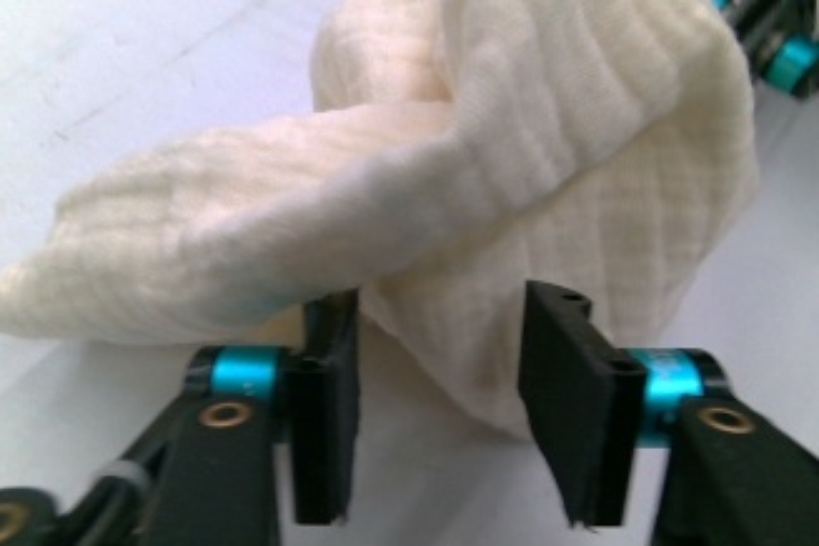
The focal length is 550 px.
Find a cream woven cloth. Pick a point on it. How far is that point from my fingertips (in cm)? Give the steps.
Where the fingertips would meet: pixel (434, 336), depth ≈ 11.4 cm
Cream woven cloth: pixel (522, 149), depth ≈ 9.4 cm
Forward = object depth - fingertip depth = 9.4 - 11.4 = -2.0 cm
Right of the fingertips ≈ 1.3 cm
Down from the fingertips ≈ -3.4 cm
Total distance = sqrt(forward^2 + right^2 + down^2) = sqrt((-2.0)^2 + 1.3^2 + (-3.4)^2) = 4.2 cm
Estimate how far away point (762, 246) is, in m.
0.17
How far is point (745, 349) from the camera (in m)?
0.15
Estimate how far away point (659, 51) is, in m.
0.10
